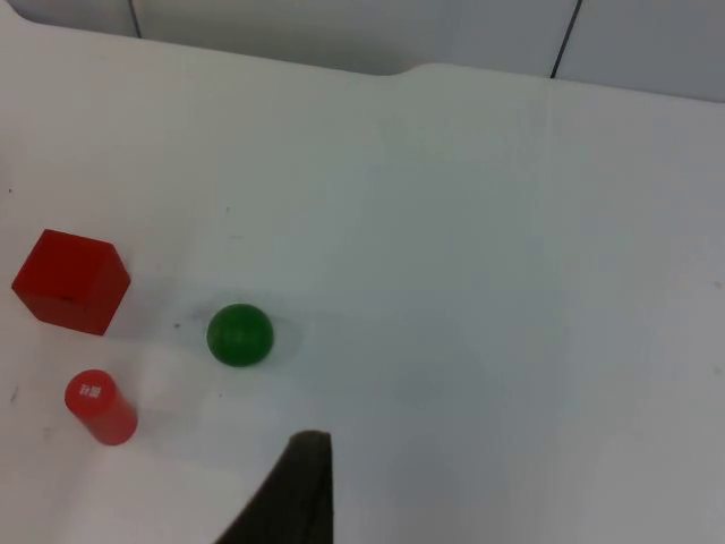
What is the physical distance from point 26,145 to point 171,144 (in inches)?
4.60

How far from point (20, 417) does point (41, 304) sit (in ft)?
0.245

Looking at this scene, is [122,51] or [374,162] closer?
[374,162]

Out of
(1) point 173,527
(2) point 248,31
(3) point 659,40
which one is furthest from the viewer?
(2) point 248,31

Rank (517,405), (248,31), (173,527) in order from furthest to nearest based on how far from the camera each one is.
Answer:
(248,31), (517,405), (173,527)

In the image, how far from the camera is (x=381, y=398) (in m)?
0.474

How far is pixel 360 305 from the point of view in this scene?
1.678ft

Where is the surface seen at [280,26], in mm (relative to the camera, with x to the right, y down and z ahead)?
(-75, -247, 647)

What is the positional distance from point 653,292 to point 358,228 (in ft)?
0.759

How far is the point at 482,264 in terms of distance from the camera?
53.7 cm

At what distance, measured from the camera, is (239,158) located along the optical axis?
0.580 m

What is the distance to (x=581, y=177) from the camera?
58.9 centimetres

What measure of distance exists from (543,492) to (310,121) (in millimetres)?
359

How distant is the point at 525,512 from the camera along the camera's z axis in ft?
1.437

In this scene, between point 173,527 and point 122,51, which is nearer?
point 173,527

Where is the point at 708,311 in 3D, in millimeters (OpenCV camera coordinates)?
(262, 15, 525)

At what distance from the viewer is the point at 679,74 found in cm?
62.7

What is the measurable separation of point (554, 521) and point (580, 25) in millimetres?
412

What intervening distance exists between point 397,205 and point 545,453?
0.740 ft

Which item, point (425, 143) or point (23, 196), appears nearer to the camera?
point (23, 196)

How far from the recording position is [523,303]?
0.520 metres

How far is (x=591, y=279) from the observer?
53.5 cm

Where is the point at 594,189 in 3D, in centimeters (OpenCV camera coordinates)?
(19.6, -8.5, 58.3)
